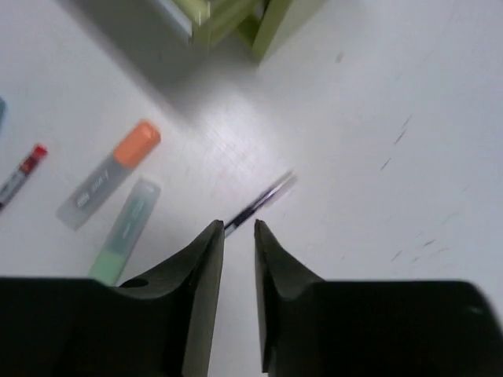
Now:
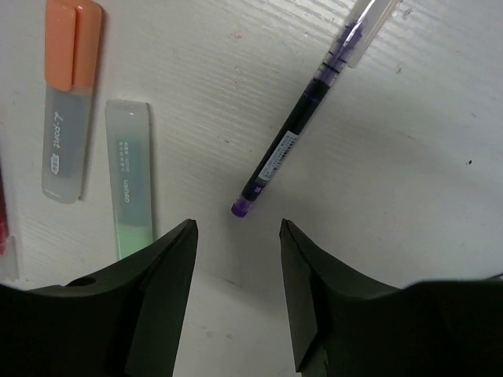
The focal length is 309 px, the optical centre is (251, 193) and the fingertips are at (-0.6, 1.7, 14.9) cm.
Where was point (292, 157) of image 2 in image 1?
[229, 239]
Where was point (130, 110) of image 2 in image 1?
[151, 187]
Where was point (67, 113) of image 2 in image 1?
[111, 175]
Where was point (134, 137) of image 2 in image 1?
[147, 201]
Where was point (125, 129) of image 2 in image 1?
[145, 196]
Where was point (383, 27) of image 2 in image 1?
[285, 193]
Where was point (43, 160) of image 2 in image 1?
[71, 196]
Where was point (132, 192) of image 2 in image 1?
[129, 231]
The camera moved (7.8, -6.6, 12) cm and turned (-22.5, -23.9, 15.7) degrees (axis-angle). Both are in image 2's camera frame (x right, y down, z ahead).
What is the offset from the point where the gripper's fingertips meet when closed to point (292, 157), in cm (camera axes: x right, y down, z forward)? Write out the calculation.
In image 1: (229, 239)
Lens distortion: small
With the camera's turn undone = (229, 239) rotated by (22.5, 23.9, -15.7) degrees = (360, 100)
Parallax in x = 360 − 292 = 68 px
Pixels from centre = 360 − 251 = 109 px
Depth = (focal length × move right − pixels from centre × move ahead) ÷ parallax = (309 × 7.8 − 109 × 12) ÷ 68 = (2410.2 − 1308) ÷ 68 = 1102.2 ÷ 68 = 16.2 cm
Right of the camera = (x − centre x) × depth ÷ focal length = (292 − 251) × 16.2 ÷ 309 = 2.1 cm
Down from the camera = (y − centre y) × depth ÷ focal length = (157 − 193) × 16.2 ÷ 309 = -1.9 cm
From the fingertips = (right, down, depth) − fingertips = (2.1, -1.9, 16.2) − (-0.6, 1.7, 14.9) = (2.7, -3.6, 1.3) cm
Would closing now pinch that exact spot? no
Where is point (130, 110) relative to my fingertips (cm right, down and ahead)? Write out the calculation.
In image 1: (151, 187)
Lens distortion: small
With the camera's turn undone = (151, 187) rotated by (22.5, 23.9, -15.7) degrees = (266, 72)
Parallax in x = 266 − 130 = 136 px
Pixels from centre = 266 − 251 = 15 px
Depth = (focal length × move right − pixels from centre × move ahead) ÷ parallax = (309 × 7.8 − 15 × 12) ÷ 136 = (2410.2 − 180) ÷ 136 = 2230.2 ÷ 136 = 16.4 cm
Right of the camera = (x − centre x) × depth ÷ focal length = (130 − 251) × 16.4 ÷ 309 = -6.4 cm
Down from the camera = (y − centre y) × depth ÷ focal length = (110 − 193) × 16.4 ÷ 309 = -4.4 cm
From the fingertips = (right, down, depth) − fingertips = (-6.4, -4.4, 16.4) − (-0.6, 1.7, 14.9) = (-5.8, -6.1, 1.5) cm
Would closing now pinch that exact spot? no
